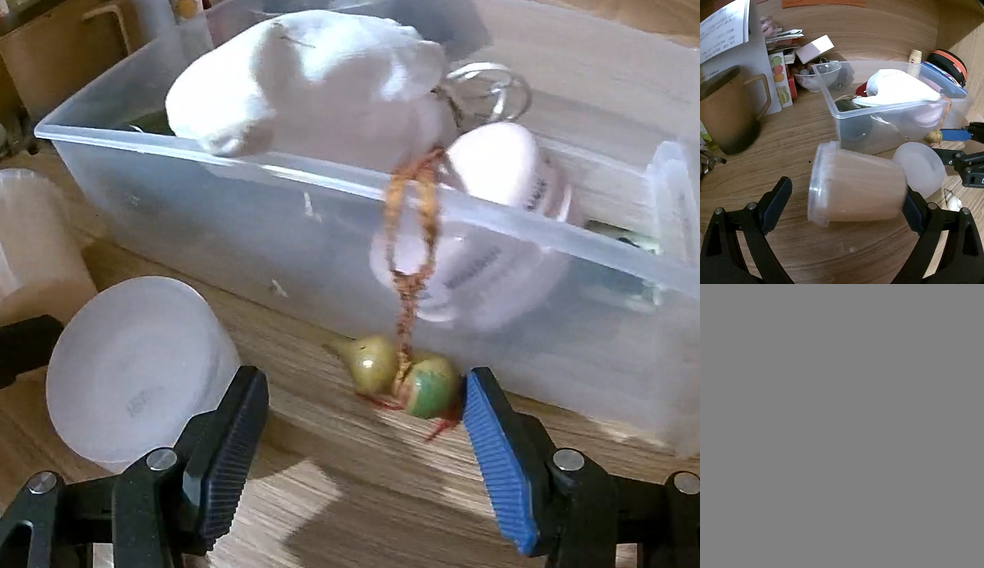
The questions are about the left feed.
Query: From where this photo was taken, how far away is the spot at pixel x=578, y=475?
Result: approximately 68 mm
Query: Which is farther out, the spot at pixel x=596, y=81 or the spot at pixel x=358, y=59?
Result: the spot at pixel x=596, y=81
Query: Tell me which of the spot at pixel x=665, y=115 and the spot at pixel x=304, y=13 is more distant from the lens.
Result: the spot at pixel x=665, y=115
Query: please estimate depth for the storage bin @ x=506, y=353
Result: approximately 112 mm
